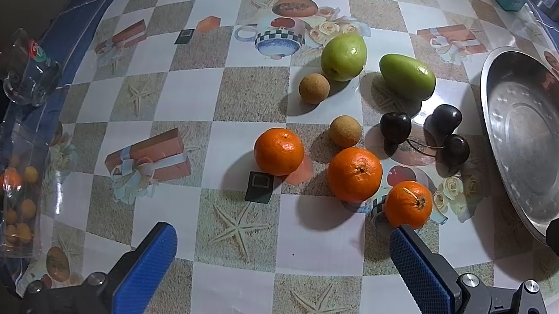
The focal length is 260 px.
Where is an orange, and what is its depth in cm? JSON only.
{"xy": [354, 171], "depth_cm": 16.7}
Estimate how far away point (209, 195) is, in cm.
20.3
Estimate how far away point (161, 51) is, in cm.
26.7
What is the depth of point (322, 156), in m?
0.208
